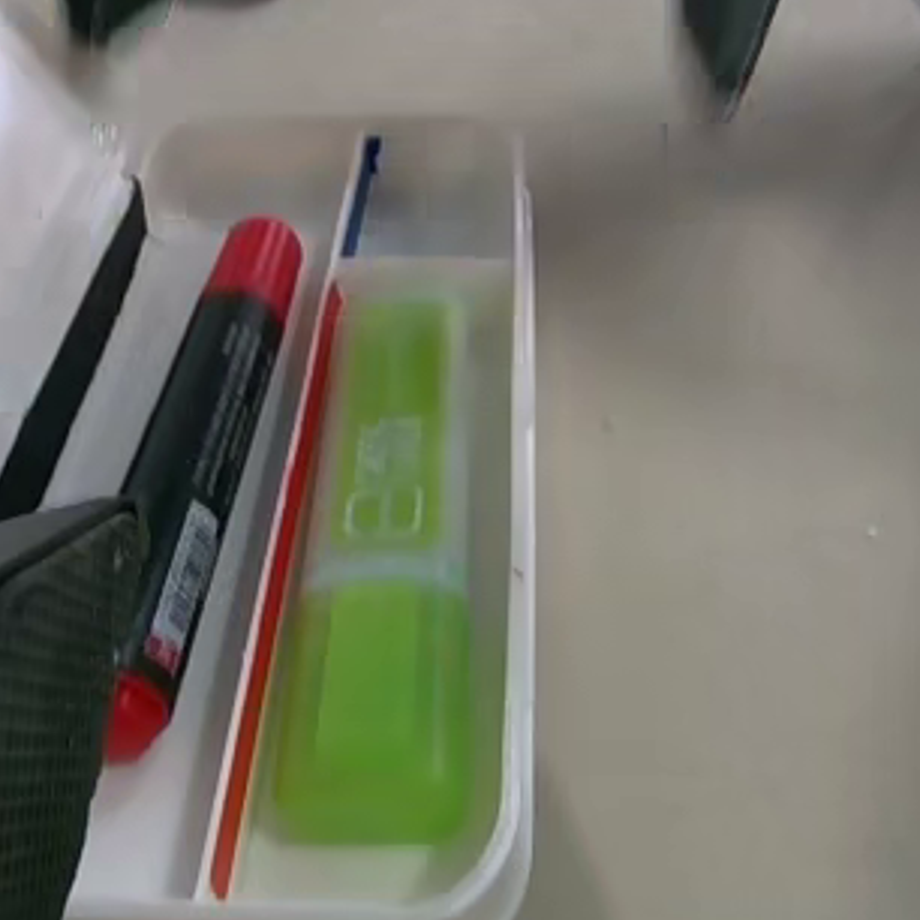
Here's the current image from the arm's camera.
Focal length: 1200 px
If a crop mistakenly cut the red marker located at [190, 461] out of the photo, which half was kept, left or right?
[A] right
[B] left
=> A
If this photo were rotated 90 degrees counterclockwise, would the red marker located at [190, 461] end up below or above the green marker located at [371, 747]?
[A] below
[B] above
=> A
